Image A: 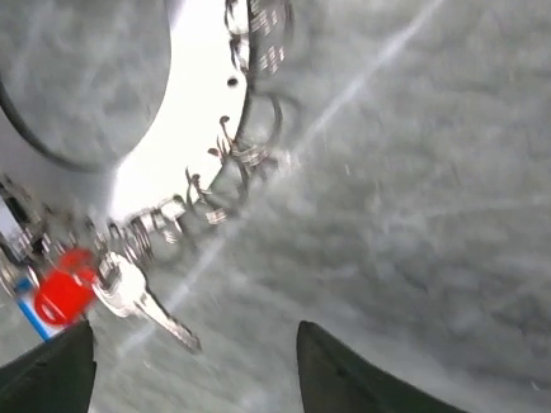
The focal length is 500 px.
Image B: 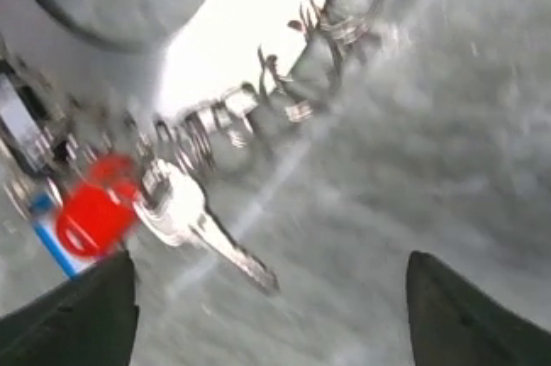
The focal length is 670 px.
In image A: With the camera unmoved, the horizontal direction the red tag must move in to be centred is right.
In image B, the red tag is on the left.
